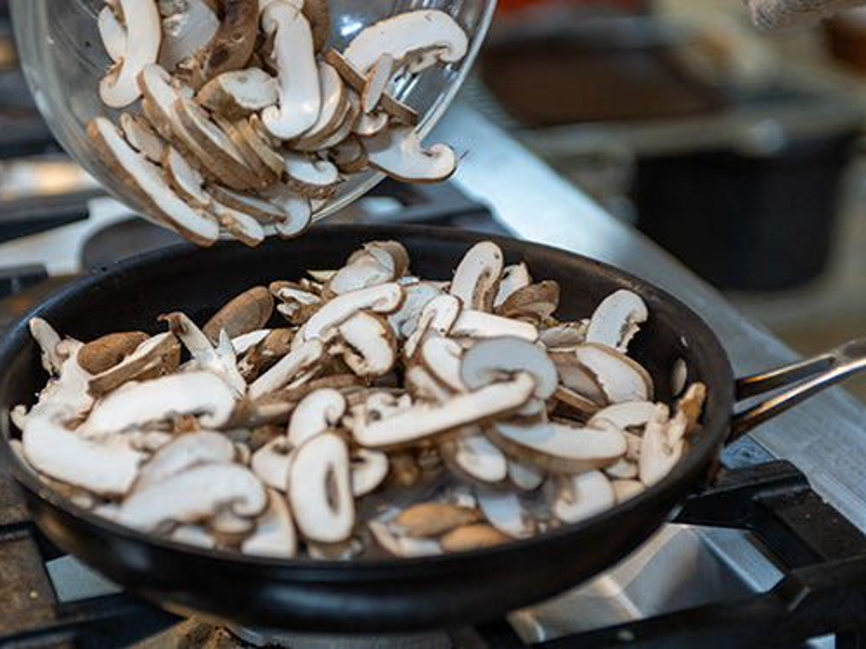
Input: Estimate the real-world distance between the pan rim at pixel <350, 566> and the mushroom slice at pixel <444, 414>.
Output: 82 mm.
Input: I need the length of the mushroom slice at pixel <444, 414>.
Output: 63 mm.
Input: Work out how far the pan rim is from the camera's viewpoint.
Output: 562 mm.
